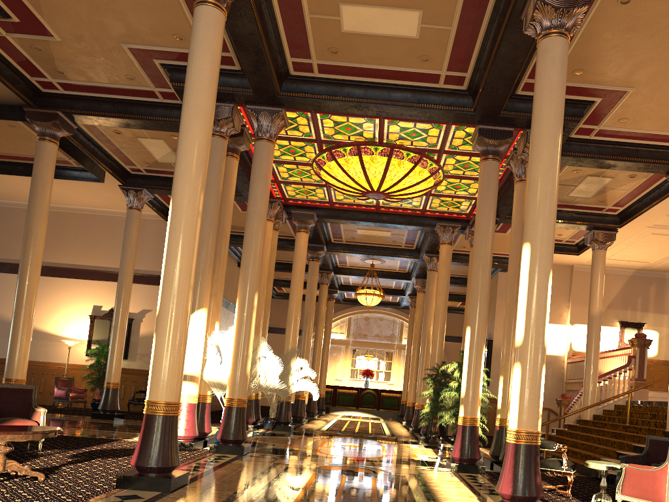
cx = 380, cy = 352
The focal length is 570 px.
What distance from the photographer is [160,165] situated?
44.7 feet

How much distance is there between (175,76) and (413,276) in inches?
560

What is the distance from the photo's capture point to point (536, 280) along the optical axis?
6.17 m

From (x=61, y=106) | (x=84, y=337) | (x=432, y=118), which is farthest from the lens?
(x=84, y=337)

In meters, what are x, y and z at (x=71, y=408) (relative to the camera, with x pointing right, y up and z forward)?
(-9.09, -1.68, 16.83)

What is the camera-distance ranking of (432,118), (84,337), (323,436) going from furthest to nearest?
(84,337) → (323,436) → (432,118)

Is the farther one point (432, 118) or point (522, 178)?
point (522, 178)

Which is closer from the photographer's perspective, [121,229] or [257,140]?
[257,140]

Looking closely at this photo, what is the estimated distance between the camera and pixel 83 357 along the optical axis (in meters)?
17.8

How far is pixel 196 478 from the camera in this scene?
22.3 feet

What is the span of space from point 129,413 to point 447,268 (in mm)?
10167

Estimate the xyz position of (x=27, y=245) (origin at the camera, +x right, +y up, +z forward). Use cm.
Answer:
(-646, 195, 1037)

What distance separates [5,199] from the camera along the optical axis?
17887 millimetres

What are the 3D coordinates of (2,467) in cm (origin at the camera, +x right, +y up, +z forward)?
(-380, -116, 576)

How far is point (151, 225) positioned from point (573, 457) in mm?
14436

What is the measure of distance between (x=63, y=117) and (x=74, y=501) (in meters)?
8.52

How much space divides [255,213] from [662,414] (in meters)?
9.06

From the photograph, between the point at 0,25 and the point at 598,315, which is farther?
the point at 598,315

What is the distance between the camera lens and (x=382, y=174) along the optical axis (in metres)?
11.9

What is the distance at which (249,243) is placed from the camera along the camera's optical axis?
31.5ft

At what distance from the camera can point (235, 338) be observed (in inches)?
375

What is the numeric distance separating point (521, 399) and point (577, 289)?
15542 millimetres

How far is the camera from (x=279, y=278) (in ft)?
88.3
